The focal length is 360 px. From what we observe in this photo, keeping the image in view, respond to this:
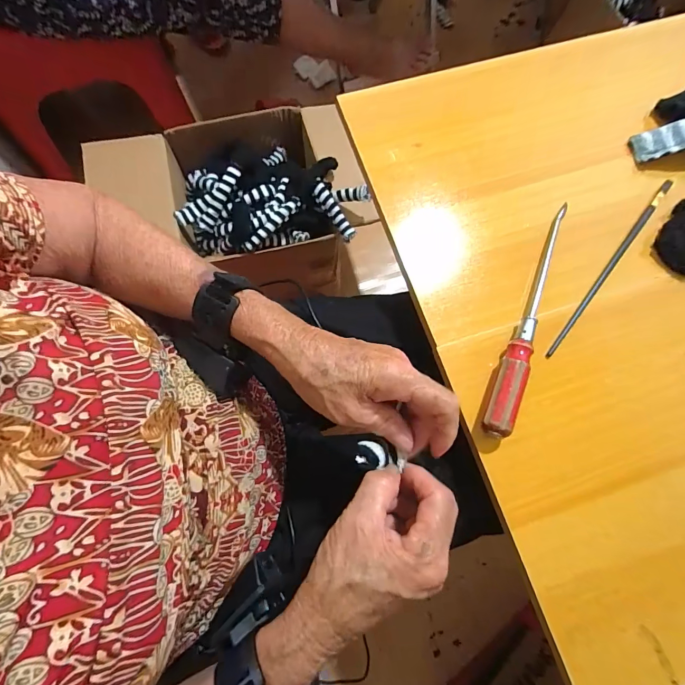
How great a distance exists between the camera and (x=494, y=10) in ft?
3.985

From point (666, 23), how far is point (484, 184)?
1.113ft

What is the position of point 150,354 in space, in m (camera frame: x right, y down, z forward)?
(-0.132, 0.009, 0.244)

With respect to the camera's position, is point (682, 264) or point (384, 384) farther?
point (682, 264)

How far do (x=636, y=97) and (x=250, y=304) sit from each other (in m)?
0.505

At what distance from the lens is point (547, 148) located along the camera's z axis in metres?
0.396

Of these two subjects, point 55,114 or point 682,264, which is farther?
point 55,114

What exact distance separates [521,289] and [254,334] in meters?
0.252

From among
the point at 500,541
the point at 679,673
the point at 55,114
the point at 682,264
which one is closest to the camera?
the point at 679,673

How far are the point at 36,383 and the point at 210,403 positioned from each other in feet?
0.408

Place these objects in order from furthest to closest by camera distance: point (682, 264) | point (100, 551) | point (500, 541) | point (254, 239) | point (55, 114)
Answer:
point (55, 114), point (500, 541), point (254, 239), point (682, 264), point (100, 551)

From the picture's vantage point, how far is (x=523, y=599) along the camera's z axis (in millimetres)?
695

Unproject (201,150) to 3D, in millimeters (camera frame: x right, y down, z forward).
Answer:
(-289, -391, 741)

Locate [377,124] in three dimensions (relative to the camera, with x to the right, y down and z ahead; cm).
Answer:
(3.6, -23.0, 38.8)

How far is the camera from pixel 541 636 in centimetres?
65.8

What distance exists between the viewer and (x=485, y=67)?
0.419 meters

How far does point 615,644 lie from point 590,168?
0.431 m

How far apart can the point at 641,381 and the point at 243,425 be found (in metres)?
0.351

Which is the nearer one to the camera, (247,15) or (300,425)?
(300,425)

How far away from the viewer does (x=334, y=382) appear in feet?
0.792

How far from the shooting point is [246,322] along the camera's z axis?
26.1 cm

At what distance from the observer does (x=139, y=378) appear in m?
0.226

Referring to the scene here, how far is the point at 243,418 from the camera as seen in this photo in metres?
0.301
